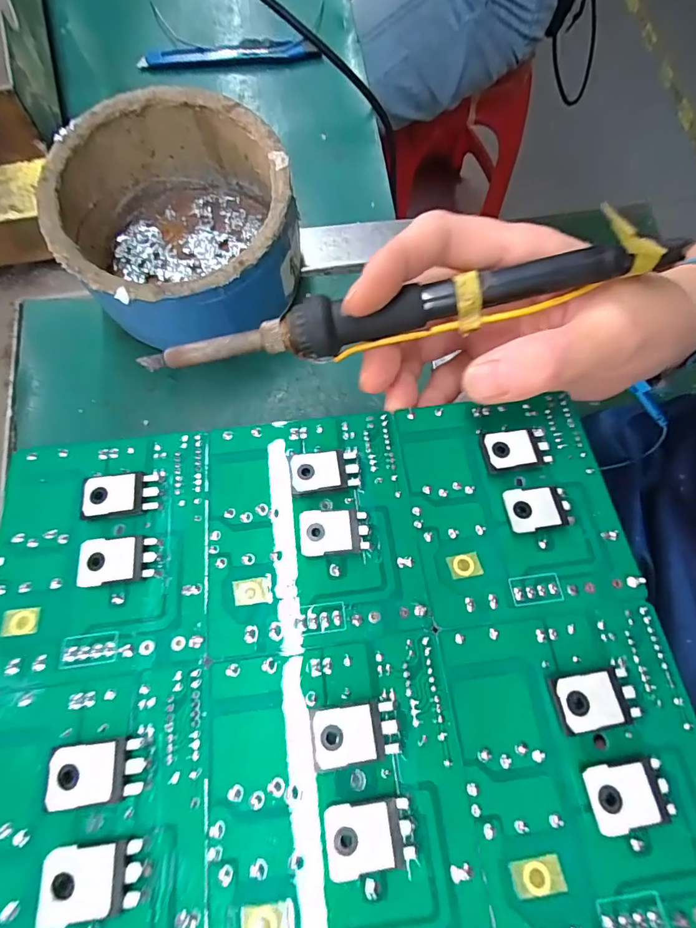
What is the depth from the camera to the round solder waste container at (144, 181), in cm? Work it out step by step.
Opposite edges: (37, 217), (298, 217)
Actual size parallel to the image plane ≈ 14.3 cm
Size in the image = 298 - 37 = 261 px
Focal length ≈ 450 px
Distance from the camera = focal length * actual size / size in the image = 450 * 14.3 / 261 = 24.7 cm
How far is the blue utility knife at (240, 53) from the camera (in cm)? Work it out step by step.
Opposite edges: (139, 60), (317, 50)
Actual size parallel to the image plane ≈ 12.9 cm
Size in the image = sqrt((317 - 139)^2 + (60 - 50)^2) = 178 px
Distance from the camera = focal length * actual size / size in the image = 450 * 12.9 / 178 = 32.6 cm
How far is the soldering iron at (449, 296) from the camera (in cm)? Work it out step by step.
Opposite edges: (149, 368), (624, 221)
Actual size parallel to the image plane ≈ 18.8 cm
Size in the image = sqrt((624 - 149)^2 + (368 - 221)^2) = 497 px
Distance from the camera = focal length * actual size / size in the image = 450 * 18.8 / 497 = 17.0 cm
